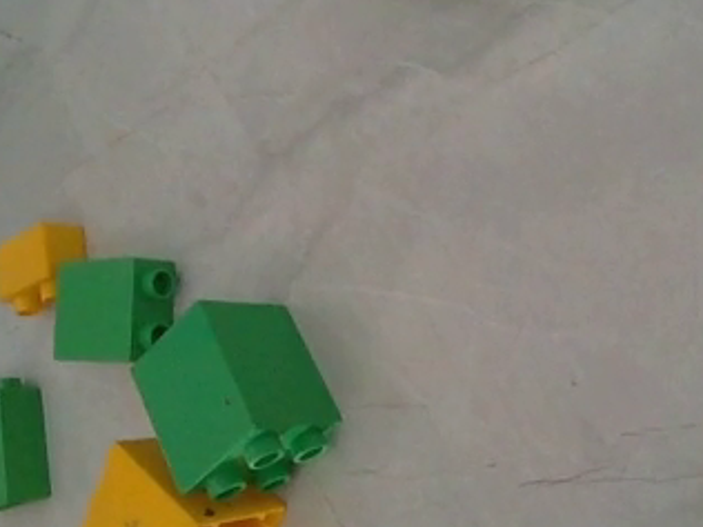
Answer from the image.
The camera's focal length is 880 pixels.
(1) If you cut the photo in half but wanted to keep the green brick seen at 114,303, which half would you keep, left or right?
Solution: Left.
(2) If the robot pushed the green brick seen at 114,303 sideways toward the green lego seen at 239,403, would it push to the right or left, as seen by the camera?
Solution: Right.
(3) If the image were cropped to keep only x < width / 2, would the green lego seen at 239,403 be cut out?
Solution: No.
